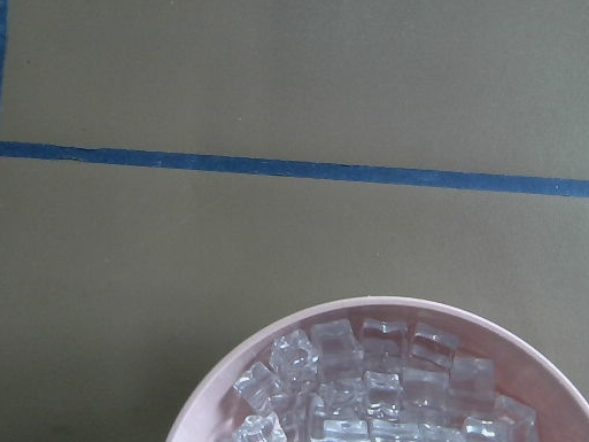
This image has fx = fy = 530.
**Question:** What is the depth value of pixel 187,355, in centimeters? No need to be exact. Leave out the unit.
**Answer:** 33

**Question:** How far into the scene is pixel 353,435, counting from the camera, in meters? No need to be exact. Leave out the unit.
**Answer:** 0.27

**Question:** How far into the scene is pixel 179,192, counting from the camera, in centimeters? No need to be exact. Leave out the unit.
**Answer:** 34

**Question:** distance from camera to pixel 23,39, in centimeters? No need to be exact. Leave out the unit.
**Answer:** 35

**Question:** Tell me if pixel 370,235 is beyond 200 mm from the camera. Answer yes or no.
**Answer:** yes

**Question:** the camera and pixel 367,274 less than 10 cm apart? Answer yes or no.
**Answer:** no

